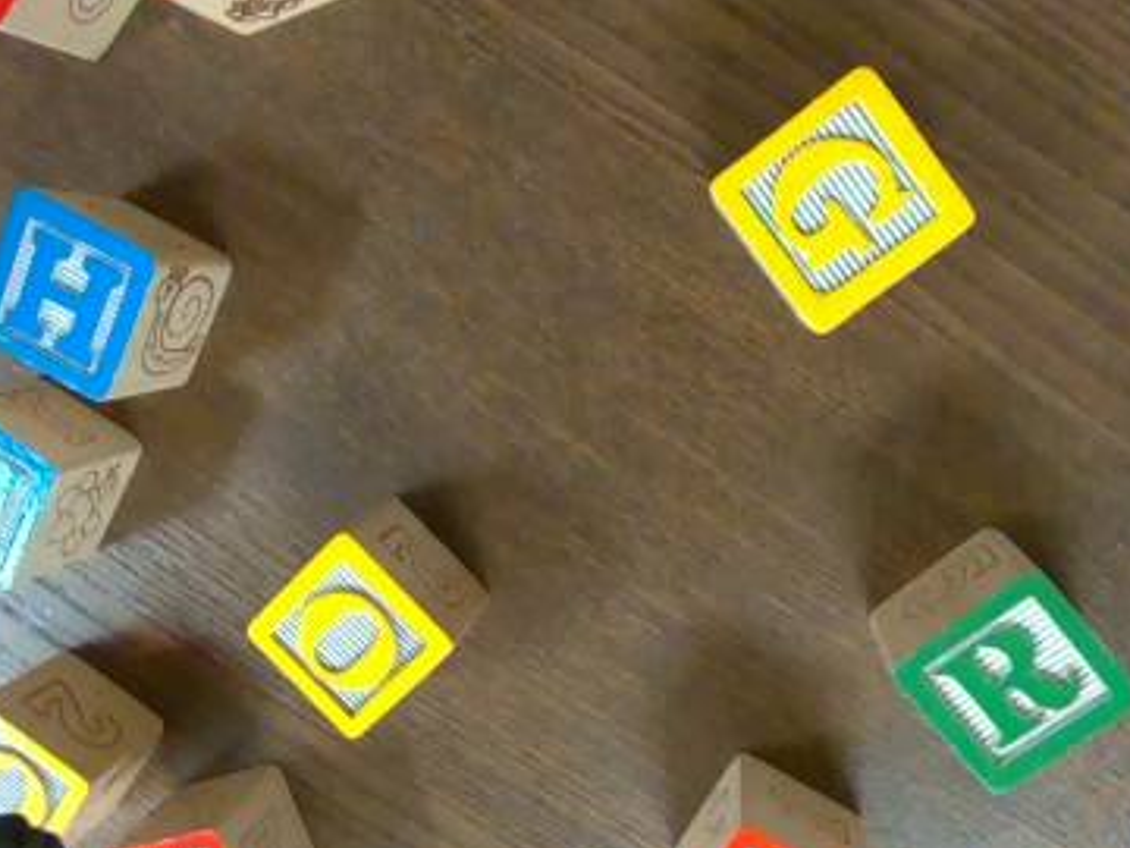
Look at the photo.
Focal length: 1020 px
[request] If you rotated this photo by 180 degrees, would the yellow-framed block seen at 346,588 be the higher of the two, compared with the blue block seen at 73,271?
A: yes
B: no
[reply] A
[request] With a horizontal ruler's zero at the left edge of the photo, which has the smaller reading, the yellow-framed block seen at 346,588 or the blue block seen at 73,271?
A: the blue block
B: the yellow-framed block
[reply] A
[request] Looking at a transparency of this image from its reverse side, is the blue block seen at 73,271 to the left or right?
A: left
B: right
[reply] B
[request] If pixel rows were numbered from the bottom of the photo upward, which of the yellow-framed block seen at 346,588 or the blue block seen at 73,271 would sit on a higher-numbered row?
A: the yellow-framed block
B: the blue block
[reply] B
